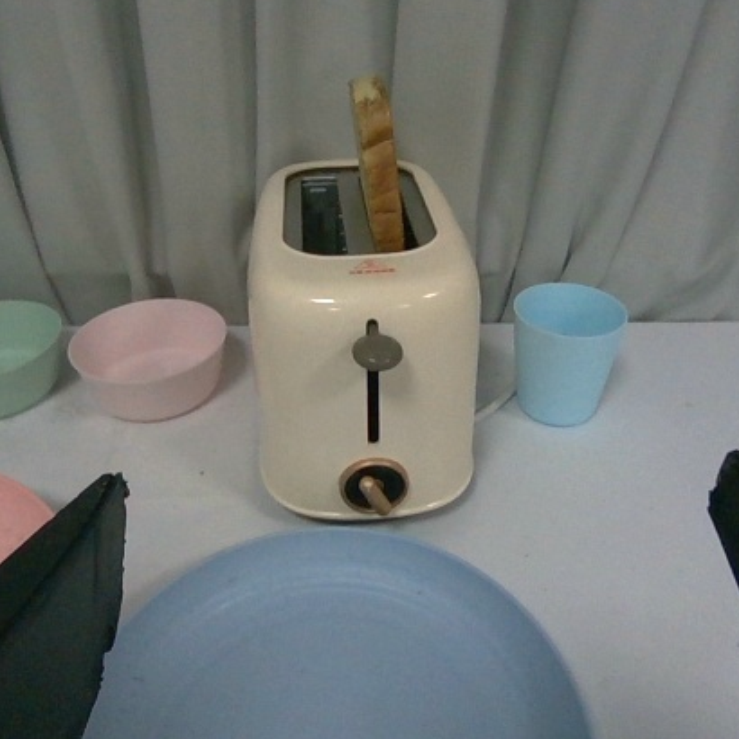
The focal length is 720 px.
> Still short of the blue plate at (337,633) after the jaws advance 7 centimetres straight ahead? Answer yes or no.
Yes
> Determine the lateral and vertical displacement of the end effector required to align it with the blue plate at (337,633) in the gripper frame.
Left by 0.6 centimetres, then down by 25.1 centimetres
